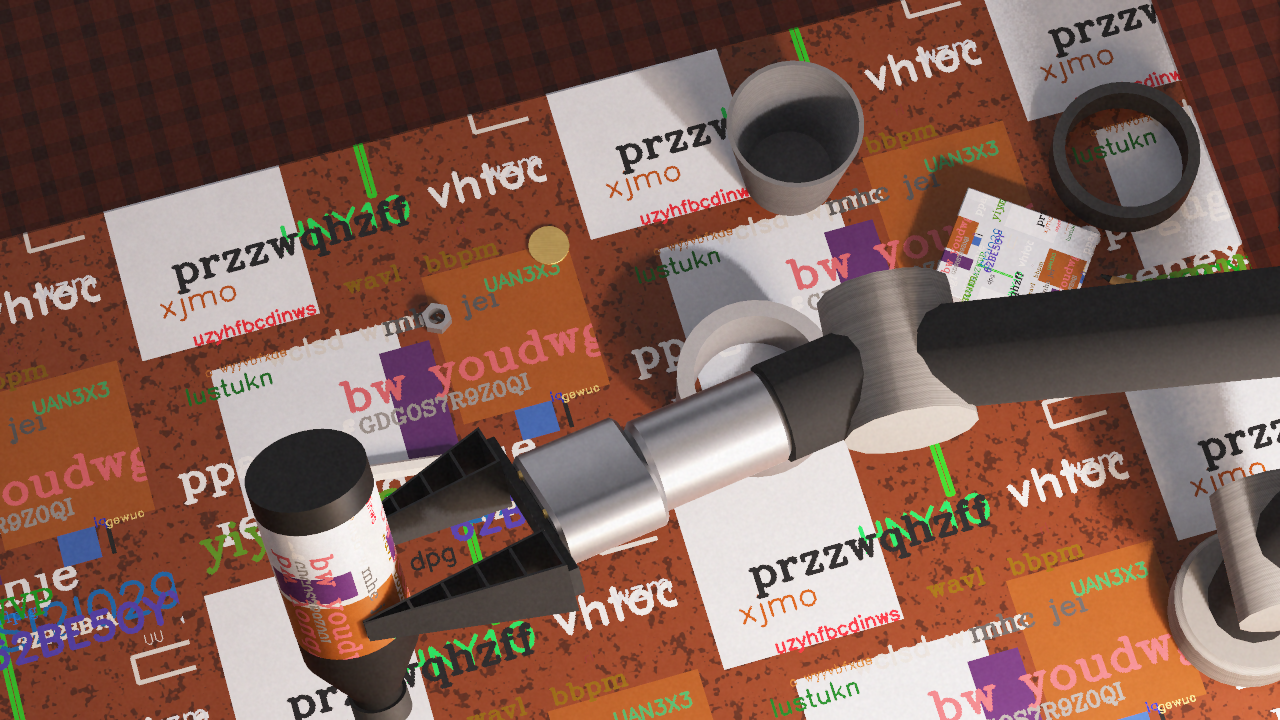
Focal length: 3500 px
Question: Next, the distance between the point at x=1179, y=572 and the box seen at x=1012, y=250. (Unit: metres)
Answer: 0.22

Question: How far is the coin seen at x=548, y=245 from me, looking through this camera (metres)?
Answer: 2.16

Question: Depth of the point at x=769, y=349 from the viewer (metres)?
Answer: 2.14

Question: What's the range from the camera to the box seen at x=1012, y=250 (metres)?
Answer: 2.13

